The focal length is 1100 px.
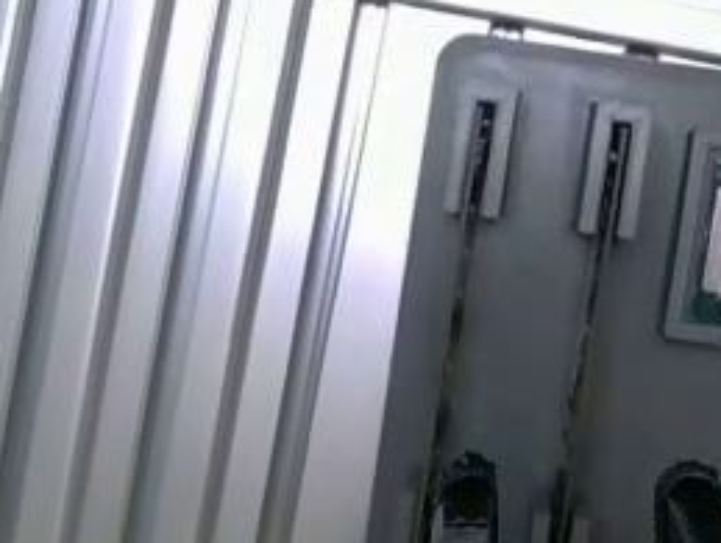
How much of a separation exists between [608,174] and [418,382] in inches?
3.18

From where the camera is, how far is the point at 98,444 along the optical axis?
33.2 centimetres

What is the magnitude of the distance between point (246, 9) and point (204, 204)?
5.8 centimetres

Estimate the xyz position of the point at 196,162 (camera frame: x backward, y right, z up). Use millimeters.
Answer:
(-324, -47, 32)

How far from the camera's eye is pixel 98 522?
0.334 m

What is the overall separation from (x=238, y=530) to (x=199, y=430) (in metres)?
0.031

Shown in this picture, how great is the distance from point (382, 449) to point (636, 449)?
7.2cm

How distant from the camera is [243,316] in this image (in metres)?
0.325

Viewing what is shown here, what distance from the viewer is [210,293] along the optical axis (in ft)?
1.064

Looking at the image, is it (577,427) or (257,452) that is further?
(257,452)

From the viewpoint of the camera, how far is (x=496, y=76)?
30.3cm

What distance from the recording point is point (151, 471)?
332 millimetres

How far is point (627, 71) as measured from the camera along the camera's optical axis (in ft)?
0.979

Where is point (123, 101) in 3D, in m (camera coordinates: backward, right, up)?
(-0.323, -0.068, 0.049)

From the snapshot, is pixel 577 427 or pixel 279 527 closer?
pixel 577 427

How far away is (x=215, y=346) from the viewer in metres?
0.325

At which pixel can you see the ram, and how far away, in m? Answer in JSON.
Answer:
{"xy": [588, 332], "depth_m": 0.305}
